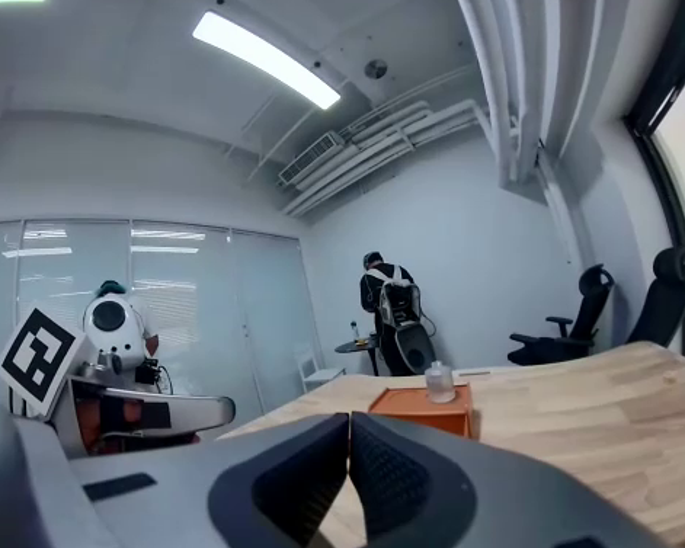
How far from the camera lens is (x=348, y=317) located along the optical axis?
9.322 ft

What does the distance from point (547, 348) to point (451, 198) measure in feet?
5.641

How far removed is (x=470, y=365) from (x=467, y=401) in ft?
6.487

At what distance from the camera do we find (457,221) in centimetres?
215.7

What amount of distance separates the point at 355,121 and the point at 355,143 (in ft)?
0.811

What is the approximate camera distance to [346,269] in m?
2.913

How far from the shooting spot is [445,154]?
226.8 centimetres

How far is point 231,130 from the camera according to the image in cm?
230.1

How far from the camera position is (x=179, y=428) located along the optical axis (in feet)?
0.364

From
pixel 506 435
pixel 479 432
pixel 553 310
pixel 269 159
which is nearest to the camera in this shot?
pixel 506 435

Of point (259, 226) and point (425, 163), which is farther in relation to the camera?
point (259, 226)

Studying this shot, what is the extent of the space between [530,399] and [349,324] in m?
2.476

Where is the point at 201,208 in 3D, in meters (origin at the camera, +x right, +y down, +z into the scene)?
(-1.622, -0.794, 2.300)

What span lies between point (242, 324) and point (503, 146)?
2.900 m

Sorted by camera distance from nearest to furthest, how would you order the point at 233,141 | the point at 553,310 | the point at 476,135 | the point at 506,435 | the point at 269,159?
the point at 506,435 < the point at 553,310 < the point at 476,135 < the point at 233,141 < the point at 269,159

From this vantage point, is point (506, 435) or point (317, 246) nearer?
point (506, 435)

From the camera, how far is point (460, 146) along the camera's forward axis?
2.168m

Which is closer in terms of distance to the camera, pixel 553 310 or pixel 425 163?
pixel 553 310

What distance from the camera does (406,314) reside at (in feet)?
6.058

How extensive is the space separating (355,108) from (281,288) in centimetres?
242.2

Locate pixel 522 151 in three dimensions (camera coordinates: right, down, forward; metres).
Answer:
(1.370, -0.996, 1.326)

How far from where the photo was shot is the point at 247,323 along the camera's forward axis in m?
2.331

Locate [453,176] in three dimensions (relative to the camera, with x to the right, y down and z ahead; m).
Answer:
(1.199, -1.103, 2.212)
